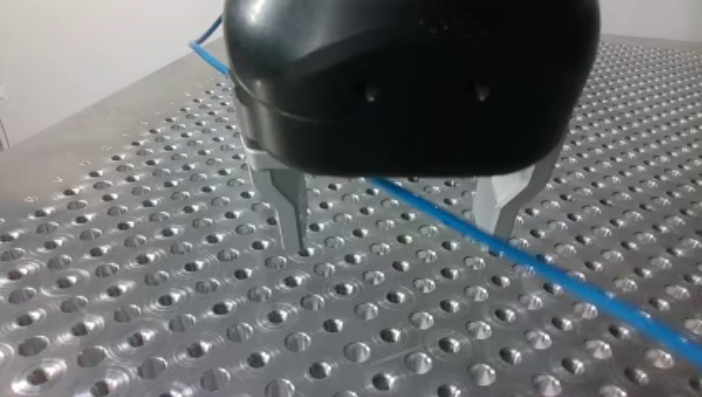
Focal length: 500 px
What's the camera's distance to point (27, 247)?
20.3 centimeters
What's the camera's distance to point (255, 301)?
18.2 centimeters
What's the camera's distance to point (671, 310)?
19.2 centimeters
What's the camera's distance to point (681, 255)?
22.6 centimeters
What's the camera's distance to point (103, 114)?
32.5 centimeters
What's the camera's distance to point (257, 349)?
16.3 centimeters
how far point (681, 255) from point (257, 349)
19.0 centimeters
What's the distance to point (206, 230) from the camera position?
21.9 centimeters
